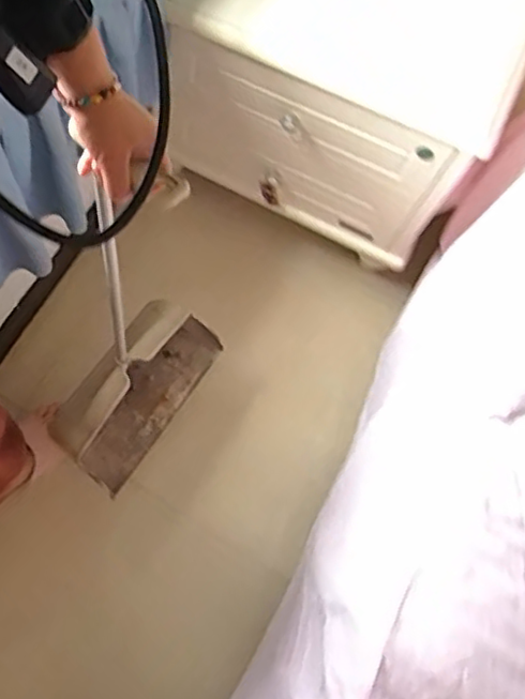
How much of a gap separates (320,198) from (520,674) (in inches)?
29.66

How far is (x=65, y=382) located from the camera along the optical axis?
4.034 ft

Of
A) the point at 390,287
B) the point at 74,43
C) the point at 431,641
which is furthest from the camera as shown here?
the point at 390,287

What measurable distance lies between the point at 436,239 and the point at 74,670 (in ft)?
3.054

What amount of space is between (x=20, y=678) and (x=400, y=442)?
72.5 cm

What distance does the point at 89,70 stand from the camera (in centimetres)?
44.8

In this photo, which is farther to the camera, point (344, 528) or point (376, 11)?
point (376, 11)

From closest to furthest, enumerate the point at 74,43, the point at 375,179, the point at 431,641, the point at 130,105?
the point at 74,43, the point at 130,105, the point at 431,641, the point at 375,179

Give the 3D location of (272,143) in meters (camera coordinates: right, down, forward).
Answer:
(0.016, -0.344, 1.125)

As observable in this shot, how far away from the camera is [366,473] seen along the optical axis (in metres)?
0.976

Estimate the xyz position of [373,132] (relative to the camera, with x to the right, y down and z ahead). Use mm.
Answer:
(159, -322, 1012)

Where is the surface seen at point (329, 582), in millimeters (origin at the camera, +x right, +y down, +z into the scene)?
(69, 266, 899)

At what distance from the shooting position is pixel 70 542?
1239mm

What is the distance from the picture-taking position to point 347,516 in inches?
37.98

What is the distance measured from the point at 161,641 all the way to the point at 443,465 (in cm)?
62.0

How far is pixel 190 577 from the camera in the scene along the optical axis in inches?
48.03

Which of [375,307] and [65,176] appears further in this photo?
[375,307]

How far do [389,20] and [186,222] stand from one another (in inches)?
19.86

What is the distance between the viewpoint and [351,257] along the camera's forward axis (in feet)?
4.430

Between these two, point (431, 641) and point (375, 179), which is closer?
point (431, 641)

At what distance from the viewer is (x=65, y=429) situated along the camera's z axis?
3.252 ft

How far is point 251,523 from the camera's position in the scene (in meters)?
1.219

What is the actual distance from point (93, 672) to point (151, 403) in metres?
0.448
